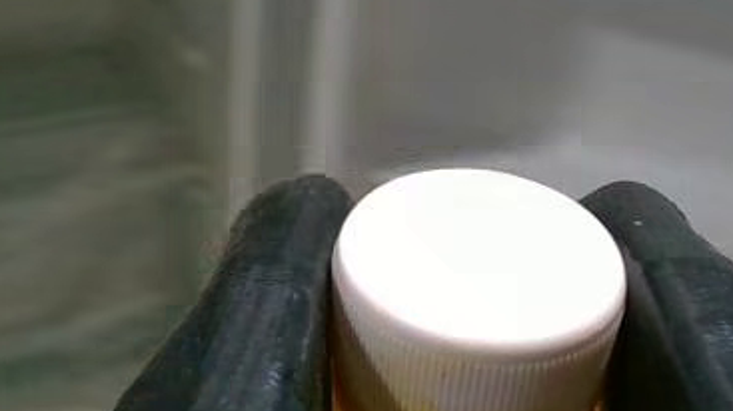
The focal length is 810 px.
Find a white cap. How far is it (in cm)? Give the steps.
Position in the image: (480, 286)
Endpoints: (338, 327), (618, 327)
Apparent span = 618 - 338 = 280 px
Actual span ≈ 2.6 cm
Depth = focal length · actual span / apparent span = 810 · 2.6 / 280 = 7.5 cm
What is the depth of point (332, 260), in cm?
7.9
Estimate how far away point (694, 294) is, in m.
0.071
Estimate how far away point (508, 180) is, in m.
0.089
